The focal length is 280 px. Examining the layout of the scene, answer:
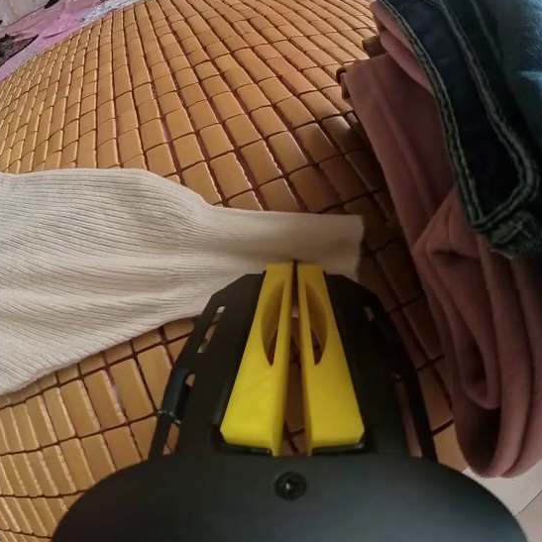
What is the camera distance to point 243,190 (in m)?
0.194

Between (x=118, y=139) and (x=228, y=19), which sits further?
(x=228, y=19)

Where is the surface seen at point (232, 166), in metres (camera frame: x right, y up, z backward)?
(-0.030, 0.079, -0.202)

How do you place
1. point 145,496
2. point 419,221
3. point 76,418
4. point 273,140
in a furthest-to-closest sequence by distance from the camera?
1. point 273,140
2. point 76,418
3. point 419,221
4. point 145,496

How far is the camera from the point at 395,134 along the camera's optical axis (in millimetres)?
113

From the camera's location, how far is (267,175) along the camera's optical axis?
0.197 meters

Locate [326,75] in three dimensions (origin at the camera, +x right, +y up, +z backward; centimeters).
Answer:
(5.2, 19.4, -23.3)

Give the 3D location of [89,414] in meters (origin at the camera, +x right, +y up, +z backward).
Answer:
(-0.125, -0.097, -0.153)

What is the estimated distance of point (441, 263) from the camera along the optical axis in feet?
0.279

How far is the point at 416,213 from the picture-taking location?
0.356 ft

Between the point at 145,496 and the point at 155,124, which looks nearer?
the point at 145,496

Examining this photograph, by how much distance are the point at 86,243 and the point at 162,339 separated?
0.322 feet

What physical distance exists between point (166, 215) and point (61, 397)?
6.06 inches

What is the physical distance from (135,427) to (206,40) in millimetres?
407

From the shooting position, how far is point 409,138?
11.0 centimetres

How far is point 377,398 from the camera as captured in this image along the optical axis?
0.207ft

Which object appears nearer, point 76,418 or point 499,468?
point 499,468

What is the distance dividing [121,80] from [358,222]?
1.064 ft

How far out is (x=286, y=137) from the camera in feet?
0.680

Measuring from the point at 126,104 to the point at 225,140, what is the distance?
0.464 feet

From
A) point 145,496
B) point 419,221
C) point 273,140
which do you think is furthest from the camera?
point 273,140

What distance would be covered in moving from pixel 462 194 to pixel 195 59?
12.98 inches

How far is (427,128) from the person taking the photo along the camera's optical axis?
0.105 m
